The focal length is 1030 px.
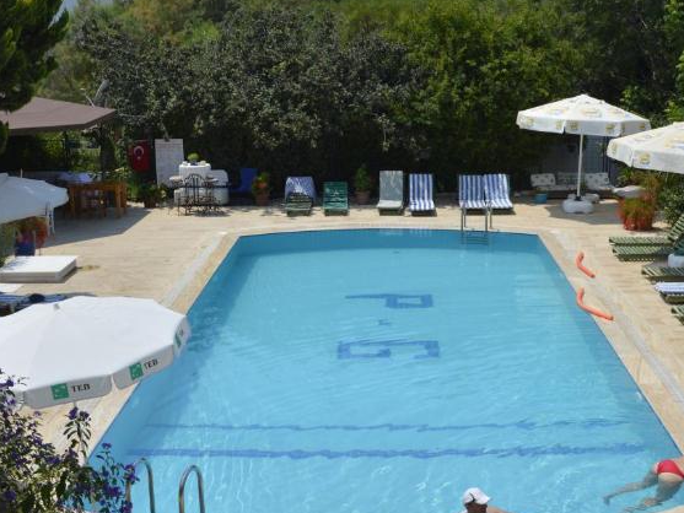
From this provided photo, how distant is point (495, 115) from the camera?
26777mm

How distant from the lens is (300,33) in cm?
2782

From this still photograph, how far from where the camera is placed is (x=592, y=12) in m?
29.5

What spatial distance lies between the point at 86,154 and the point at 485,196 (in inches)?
425

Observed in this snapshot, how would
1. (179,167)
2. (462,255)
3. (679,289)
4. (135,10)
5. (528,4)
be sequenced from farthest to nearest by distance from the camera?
(135,10), (528,4), (179,167), (462,255), (679,289)

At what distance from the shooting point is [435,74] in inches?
1060

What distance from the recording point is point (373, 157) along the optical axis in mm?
27685

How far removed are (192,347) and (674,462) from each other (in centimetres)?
810

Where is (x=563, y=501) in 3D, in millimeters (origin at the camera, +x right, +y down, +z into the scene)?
(2389, 2642, 11161)

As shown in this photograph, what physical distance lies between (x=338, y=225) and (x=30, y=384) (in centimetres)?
1506

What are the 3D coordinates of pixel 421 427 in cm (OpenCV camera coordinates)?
(101, 216, 1311)

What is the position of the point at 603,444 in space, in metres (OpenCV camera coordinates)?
(3.15, 2.27, 12.39)

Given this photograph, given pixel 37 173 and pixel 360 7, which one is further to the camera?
pixel 360 7

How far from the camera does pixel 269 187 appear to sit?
27.6 meters

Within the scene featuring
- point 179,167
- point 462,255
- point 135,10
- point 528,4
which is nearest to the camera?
point 462,255

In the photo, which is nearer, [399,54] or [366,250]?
[366,250]

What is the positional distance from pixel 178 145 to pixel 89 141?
3770mm

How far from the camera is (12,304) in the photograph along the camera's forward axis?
16534mm

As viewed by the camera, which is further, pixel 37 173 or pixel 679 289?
pixel 37 173

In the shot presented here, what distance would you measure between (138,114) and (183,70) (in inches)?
66.3

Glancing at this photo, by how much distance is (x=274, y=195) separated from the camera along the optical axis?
90.7 ft

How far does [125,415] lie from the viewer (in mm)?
13121

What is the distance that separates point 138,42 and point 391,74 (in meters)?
7.49
